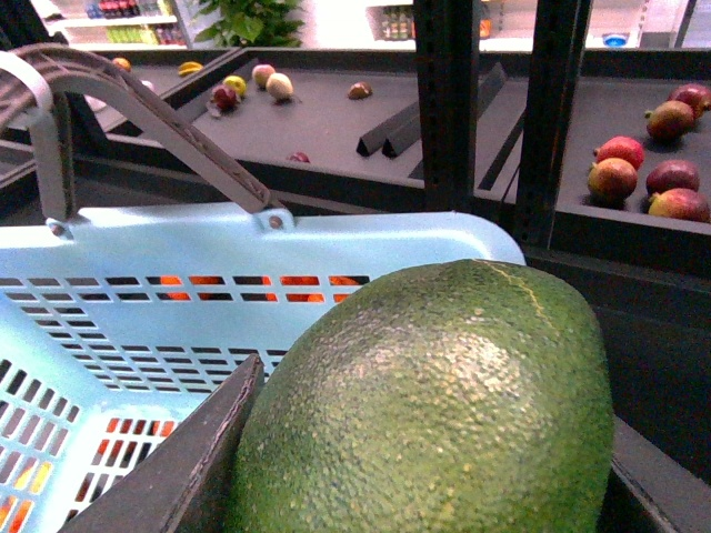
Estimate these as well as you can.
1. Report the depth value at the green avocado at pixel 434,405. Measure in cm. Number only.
5.9
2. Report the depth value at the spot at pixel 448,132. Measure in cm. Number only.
62.3
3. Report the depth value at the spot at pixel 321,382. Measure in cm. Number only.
6.6
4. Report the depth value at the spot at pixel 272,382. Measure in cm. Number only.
7.6
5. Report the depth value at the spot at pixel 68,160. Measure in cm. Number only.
22.5
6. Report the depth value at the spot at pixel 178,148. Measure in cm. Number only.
20.0
